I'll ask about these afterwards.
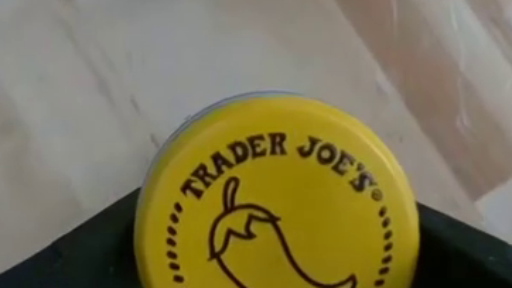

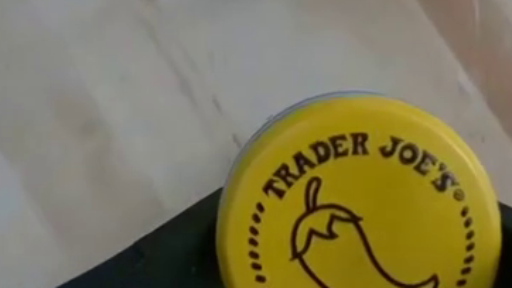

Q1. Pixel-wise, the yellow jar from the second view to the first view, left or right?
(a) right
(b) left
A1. (b) left

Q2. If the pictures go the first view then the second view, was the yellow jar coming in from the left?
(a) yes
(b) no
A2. (a) yes

